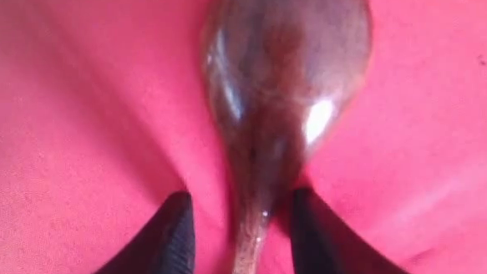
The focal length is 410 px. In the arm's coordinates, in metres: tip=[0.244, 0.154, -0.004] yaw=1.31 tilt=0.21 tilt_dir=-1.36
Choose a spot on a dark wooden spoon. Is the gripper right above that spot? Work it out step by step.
Dark wooden spoon: at (285, 64)
Where the gripper would land: (242, 222)
Offset right in the image ≈ 0.009 m
Offset up in the image ≈ 0.051 m
Image right, in the arm's axes = (cos(yaw), sin(yaw)) = (cos(1.31), sin(1.31)) = (0.258, 0.966)
Image up, in the arm's axes = (-sin(yaw), cos(yaw)) = (-0.966, 0.258)
Move = offset right · image right + offset up · image up = 0.009 · (0.258, 0.966) + 0.051 · (-0.966, 0.258) = (-0.047, 0.022) m
Target = tip + move = (0.244, 0.154) + (-0.047, 0.022) = (0.197, 0.176) m
Length of the move = √((-0.047)² + 0.022²) = 0.052 m
Lined up (within 0.02 m)? 0.052 ≥ 0.02, so no
